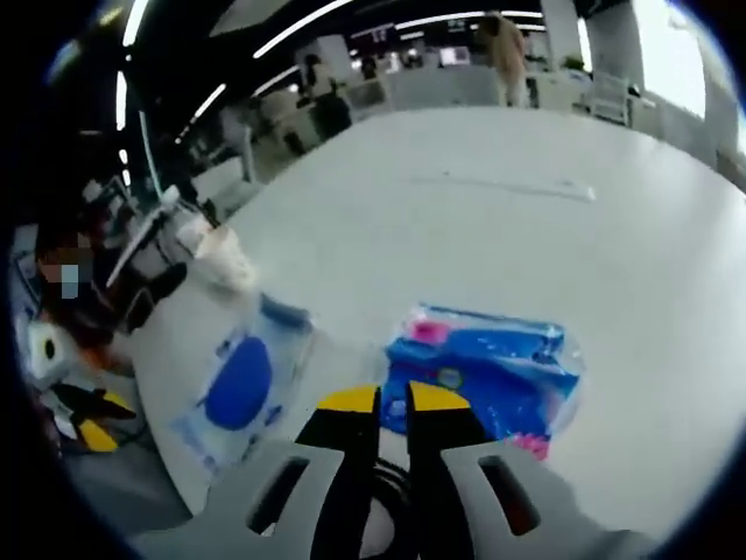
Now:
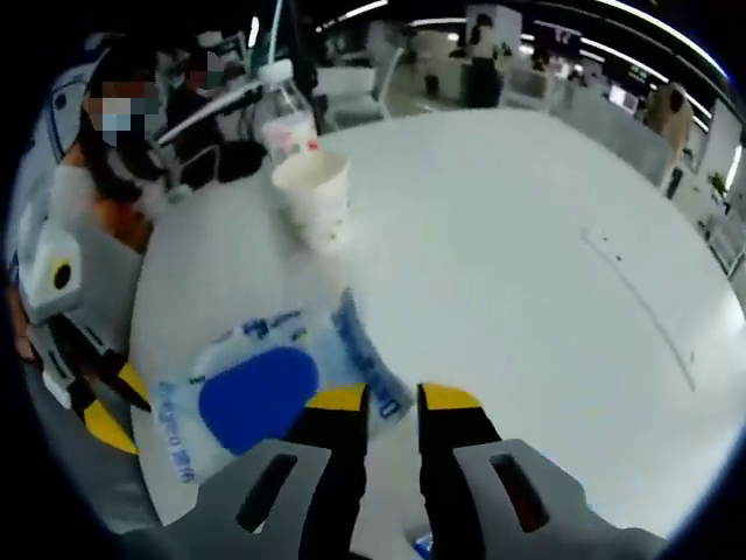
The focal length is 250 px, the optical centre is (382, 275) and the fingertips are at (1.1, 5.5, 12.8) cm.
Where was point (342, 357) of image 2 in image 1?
[277, 328]
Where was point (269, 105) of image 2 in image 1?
[174, 220]
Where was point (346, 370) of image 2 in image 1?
[282, 334]
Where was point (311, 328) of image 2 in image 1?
[253, 324]
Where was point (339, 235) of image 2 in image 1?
[249, 272]
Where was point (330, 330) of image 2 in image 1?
[264, 318]
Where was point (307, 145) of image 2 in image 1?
[207, 231]
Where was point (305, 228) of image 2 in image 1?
[227, 277]
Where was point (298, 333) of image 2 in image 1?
[247, 331]
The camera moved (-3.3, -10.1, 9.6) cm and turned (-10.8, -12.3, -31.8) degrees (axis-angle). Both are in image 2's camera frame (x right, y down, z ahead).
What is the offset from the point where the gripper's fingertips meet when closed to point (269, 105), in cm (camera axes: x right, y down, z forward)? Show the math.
In image 1: (174, 220)
Lens distortion: too large to triangulate
Depth ≈ 17.3 cm
Right of the camera ≈ -10.4 cm
Down from the camera ≈ -15.7 cm
Offset = (right, down, depth) - fingertips = (-10.4, -15.7, 17.3) - (1.1, 5.5, 12.8) = (-11.5, -21.2, 4.5) cm
Would the fingertips close on that exact spot? no
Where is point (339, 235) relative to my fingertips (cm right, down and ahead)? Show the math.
In image 1: (249, 272)
Lens distortion: too large to triangulate
Depth ≈ 22.3 cm
Right of the camera = (x - centre x) × depth / focal length = (339 - 382) × 22.3 / 250 = -3.8 cm
Down from the camera = (y - centre y) × depth / focal length = (235 - 275) × 22.3 / 250 = -3.6 cm
Offset = (right, down, depth) - fingertips = (-3.8, -3.6, 22.3) - (1.1, 5.5, 12.8) = (-4.9, -9.1, 9.5) cm
Would the fingertips close on that exact spot? no
